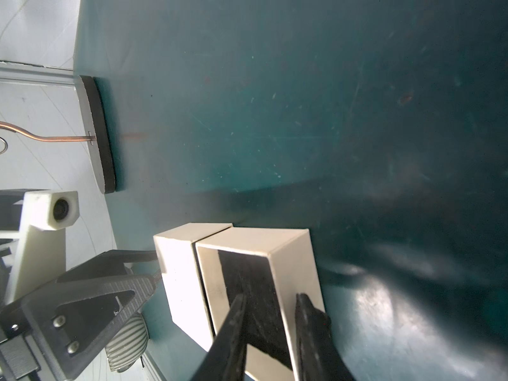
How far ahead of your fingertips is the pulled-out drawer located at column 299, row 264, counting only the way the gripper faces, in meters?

approx. 0.020 m

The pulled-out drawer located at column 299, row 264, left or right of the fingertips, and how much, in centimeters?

1.8 cm to the right

